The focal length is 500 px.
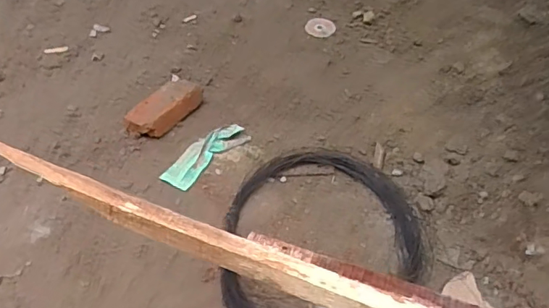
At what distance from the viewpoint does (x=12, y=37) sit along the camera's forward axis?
4.416ft

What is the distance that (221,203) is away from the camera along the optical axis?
3.085 feet

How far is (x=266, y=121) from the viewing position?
1.108 metres

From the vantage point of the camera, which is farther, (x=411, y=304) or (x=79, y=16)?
(x=79, y=16)

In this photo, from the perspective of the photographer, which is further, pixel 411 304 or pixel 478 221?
pixel 478 221

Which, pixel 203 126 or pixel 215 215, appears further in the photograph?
pixel 203 126

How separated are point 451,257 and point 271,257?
508mm

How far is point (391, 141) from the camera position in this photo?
1043 mm

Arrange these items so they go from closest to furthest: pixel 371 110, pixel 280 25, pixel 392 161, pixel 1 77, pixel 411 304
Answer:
pixel 411 304 → pixel 392 161 → pixel 371 110 → pixel 1 77 → pixel 280 25

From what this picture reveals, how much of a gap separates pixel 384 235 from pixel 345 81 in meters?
0.452

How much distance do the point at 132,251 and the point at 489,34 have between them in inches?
40.99

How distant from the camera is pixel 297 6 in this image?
143.1cm

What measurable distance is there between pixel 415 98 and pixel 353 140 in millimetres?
216

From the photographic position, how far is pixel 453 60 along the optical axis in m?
1.250

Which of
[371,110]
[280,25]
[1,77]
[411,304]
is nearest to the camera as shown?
[411,304]

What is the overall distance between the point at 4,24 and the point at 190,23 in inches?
20.29

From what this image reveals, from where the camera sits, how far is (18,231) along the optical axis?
2.932 feet

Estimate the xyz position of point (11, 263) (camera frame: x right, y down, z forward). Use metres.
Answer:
(-0.443, 0.185, 0.850)

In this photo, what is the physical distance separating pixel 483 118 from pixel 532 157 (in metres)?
0.133

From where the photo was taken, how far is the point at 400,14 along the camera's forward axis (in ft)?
4.547

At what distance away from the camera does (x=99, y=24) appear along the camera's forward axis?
139.4 cm

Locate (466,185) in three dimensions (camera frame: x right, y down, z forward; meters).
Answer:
(0.364, 0.060, 0.954)

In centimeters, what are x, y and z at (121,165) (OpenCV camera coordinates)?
(-30.7, 2.4, 100.9)
